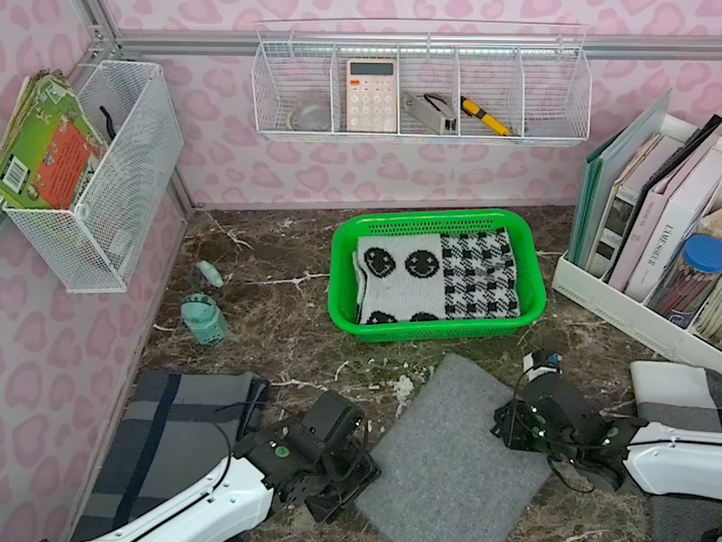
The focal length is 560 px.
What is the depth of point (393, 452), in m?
0.84
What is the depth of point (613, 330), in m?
1.03
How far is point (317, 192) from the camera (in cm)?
125.3
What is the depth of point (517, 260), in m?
1.04
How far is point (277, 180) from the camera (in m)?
1.23
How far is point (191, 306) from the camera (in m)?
0.96
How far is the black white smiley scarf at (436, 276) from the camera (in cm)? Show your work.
Actual span ≈ 29.2 cm
Edge pixels: (356, 280), (516, 272)
Span in pixels = sqrt((516 - 356)^2 + (280 - 272)^2) = 160 px
Depth = focal length * actual span / span in pixels = 560 * 29.2 / 160 = 102.2 cm
